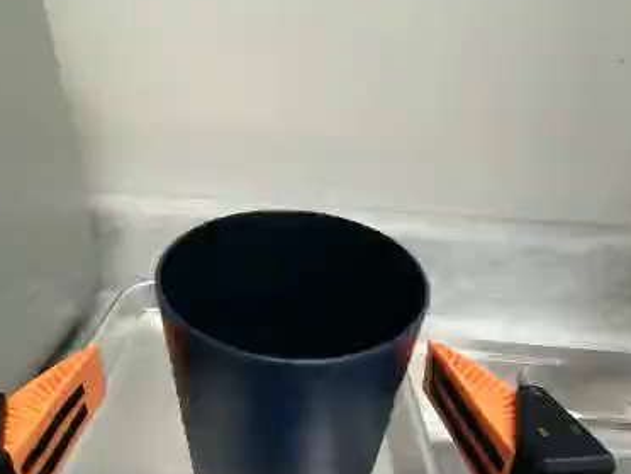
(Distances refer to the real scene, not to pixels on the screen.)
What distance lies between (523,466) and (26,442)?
5.68 inches

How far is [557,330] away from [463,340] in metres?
0.088

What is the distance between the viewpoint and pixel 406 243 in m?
0.367

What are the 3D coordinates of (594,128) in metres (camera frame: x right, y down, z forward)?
(0.215, -0.084, 0.353)

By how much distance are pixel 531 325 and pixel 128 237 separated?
379 millimetres

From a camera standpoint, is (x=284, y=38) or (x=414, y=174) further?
(x=414, y=174)

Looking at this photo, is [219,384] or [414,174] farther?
[414,174]

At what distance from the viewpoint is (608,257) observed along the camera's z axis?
14.85 inches

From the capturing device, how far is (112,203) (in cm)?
35.5

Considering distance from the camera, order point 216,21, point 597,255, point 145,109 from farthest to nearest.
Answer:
point 597,255, point 145,109, point 216,21

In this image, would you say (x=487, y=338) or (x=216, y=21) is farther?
(x=487, y=338)

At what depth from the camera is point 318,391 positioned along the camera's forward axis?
10.2 centimetres

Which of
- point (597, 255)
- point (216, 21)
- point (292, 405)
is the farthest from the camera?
point (597, 255)

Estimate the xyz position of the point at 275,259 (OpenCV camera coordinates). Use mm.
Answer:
(-17, 9, 167)

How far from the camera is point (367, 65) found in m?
0.327

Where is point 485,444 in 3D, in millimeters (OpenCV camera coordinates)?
(54, 66, 135)

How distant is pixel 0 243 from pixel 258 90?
0.713 feet

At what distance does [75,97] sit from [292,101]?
0.186 m

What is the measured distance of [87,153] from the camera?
1.151 feet

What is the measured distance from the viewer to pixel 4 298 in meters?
0.218

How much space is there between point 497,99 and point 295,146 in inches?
6.26

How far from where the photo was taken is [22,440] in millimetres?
107

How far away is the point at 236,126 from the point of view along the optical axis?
1.131 ft
